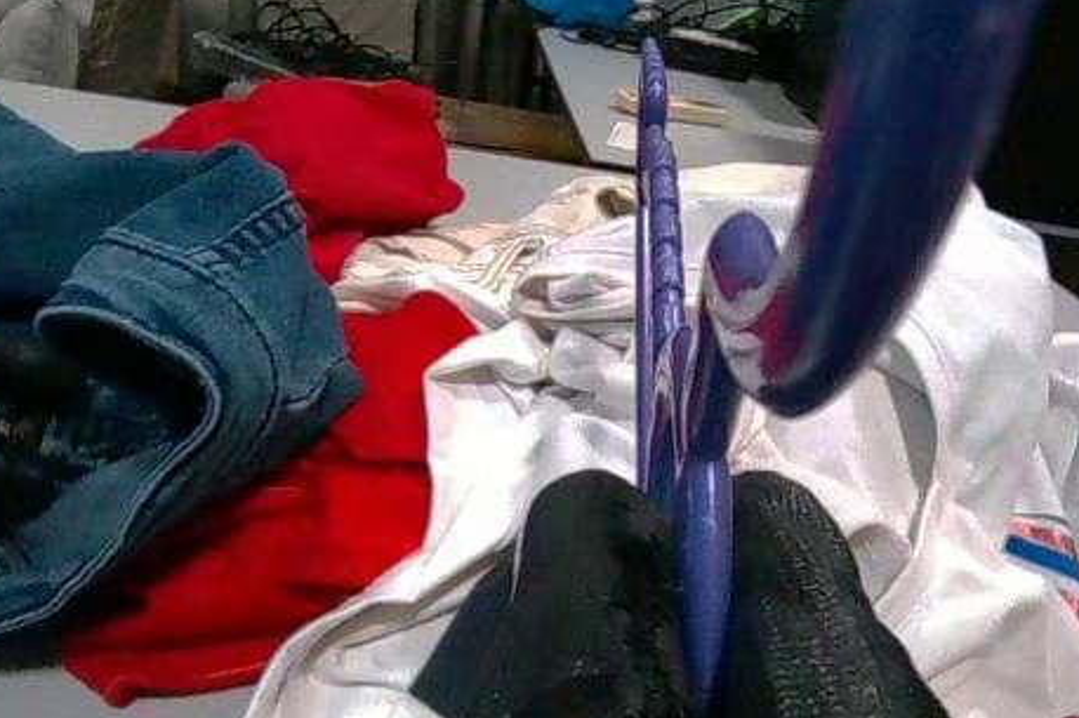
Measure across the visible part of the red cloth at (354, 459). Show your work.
Actual size ~ 15.6 cm
Opposite edges: (148, 693), (473, 326)
Size in pixels = sqrt((473 - 148)**2 + (693 - 326)**2) = 490 px
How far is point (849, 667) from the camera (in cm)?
6.4
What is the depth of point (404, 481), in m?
0.285
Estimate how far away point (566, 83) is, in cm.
113.5
